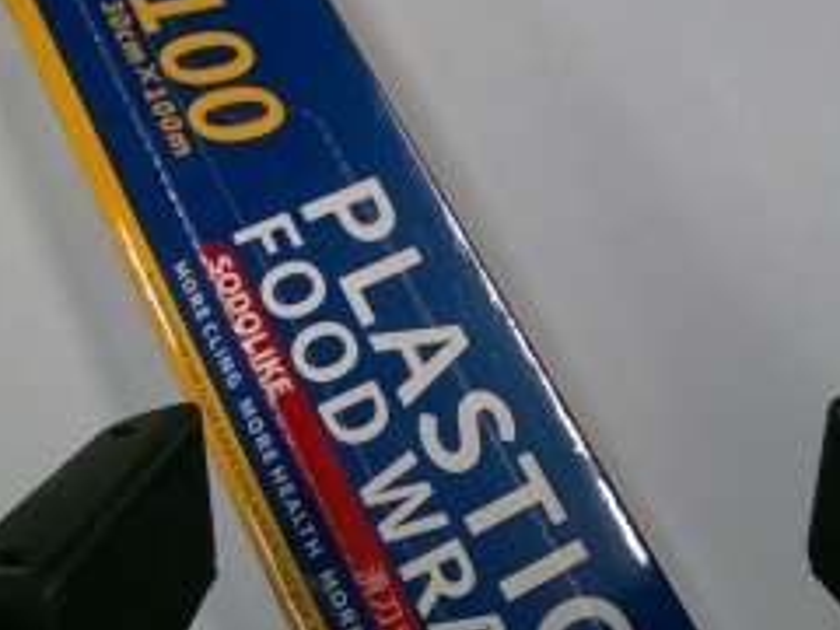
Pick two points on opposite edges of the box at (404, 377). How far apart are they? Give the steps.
Actual size ≈ 5.0 cm
Endpoints: (230, 479), (512, 316)
Size in pixels = √((512 - 230)² + (479 - 316)²) = 326 px
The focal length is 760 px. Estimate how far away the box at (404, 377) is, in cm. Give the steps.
Depth = focal length × actual size / size in pixels = 760 × 5.0 / 326 = 11.7 cm
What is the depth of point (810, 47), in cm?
19.9
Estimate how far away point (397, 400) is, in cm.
11.6
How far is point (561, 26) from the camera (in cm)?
19.8
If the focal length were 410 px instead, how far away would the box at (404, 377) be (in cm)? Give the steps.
Depth = focal length × actual size / size in pixels = 410 × 5.0 / 326 = 6.3 cm
